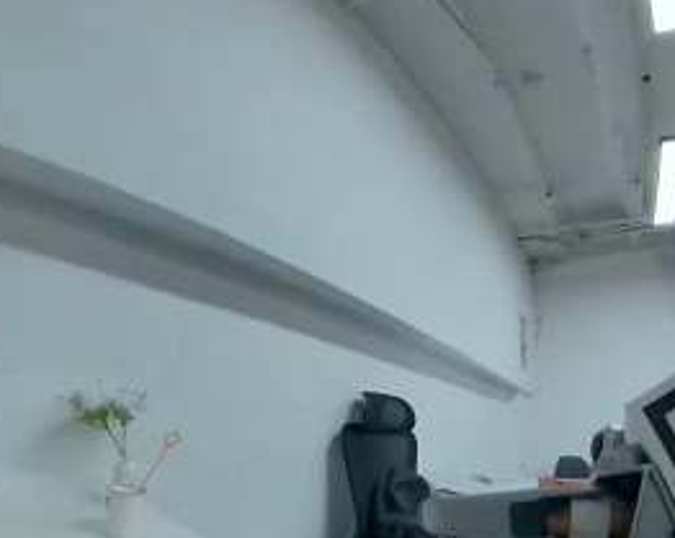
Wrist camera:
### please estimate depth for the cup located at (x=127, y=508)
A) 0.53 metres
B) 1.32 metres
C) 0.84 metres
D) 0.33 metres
A) 0.53 metres

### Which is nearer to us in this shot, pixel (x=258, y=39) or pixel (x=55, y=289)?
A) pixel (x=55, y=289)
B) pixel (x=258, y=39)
A) pixel (x=55, y=289)

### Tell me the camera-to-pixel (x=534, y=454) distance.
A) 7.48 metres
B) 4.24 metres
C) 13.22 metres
B) 4.24 metres

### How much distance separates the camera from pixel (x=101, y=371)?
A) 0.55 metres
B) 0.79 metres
B) 0.79 metres

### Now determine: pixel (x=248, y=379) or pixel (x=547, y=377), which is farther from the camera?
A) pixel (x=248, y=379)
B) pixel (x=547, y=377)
B) pixel (x=547, y=377)

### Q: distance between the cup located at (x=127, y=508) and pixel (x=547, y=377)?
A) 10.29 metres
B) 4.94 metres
B) 4.94 metres

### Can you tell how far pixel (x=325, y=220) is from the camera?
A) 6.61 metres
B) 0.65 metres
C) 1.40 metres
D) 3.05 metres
C) 1.40 metres

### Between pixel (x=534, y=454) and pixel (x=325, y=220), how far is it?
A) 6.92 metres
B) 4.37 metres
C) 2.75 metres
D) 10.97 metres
B) 4.37 metres

